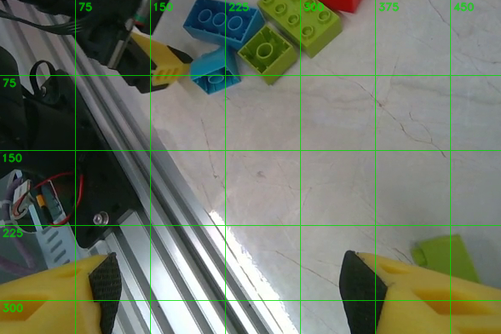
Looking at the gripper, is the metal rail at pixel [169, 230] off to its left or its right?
left
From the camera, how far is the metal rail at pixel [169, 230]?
275 mm
